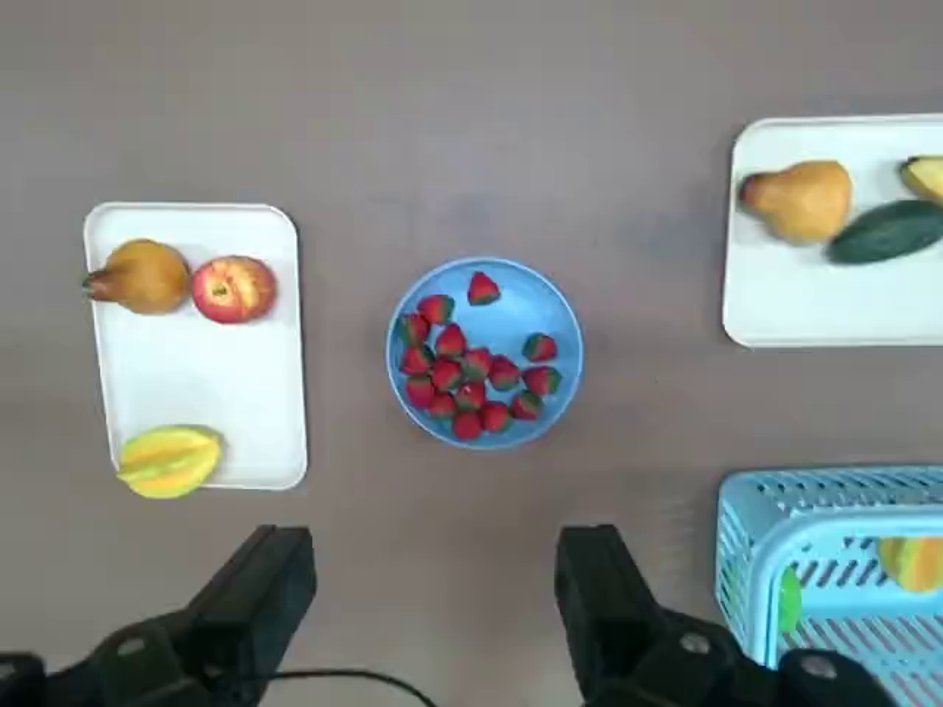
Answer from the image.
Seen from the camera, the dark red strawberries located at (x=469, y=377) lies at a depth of 584 mm.
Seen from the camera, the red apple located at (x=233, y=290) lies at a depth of 541 mm.
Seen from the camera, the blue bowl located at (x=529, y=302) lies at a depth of 585 mm.
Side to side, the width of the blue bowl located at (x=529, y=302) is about 199 mm.
